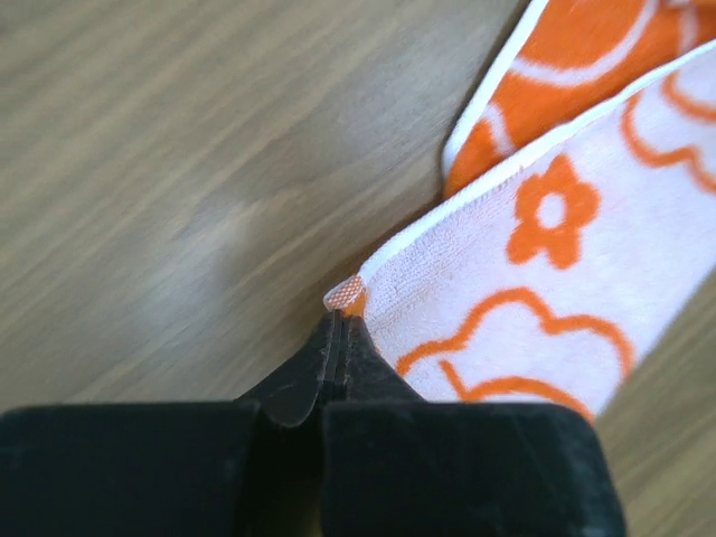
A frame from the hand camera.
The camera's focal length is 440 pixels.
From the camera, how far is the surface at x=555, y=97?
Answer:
Around 7 in.
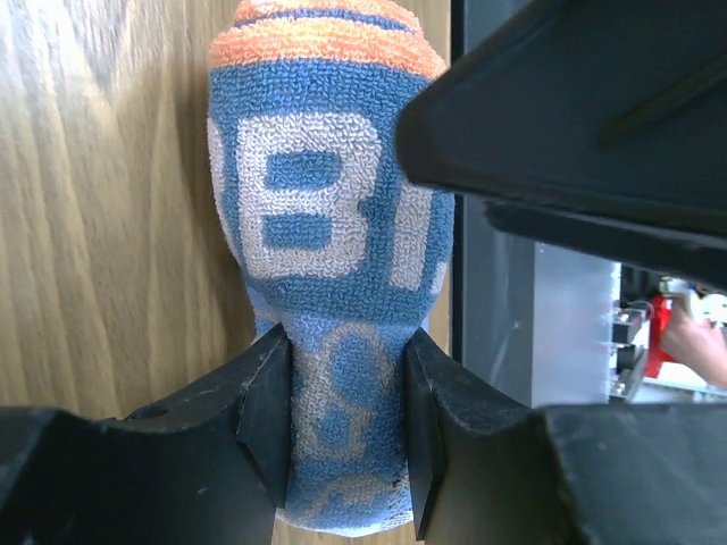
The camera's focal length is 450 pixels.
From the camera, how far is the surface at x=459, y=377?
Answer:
Around 4 in.
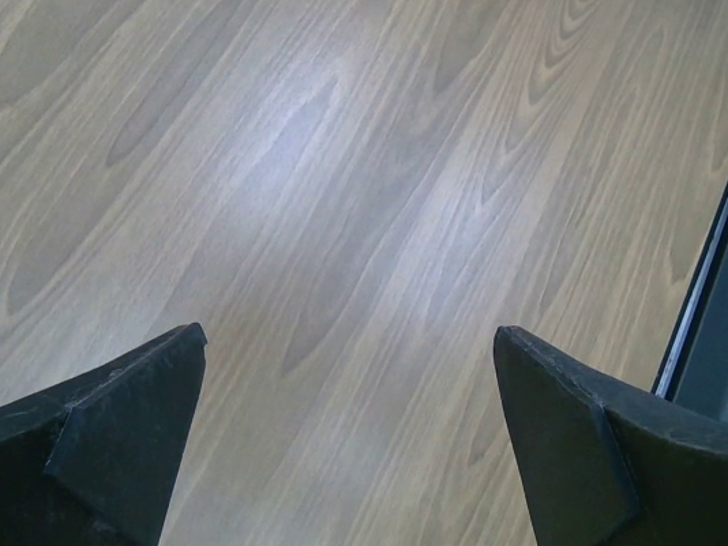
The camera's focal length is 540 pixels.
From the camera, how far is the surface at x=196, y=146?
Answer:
Around 13 in.
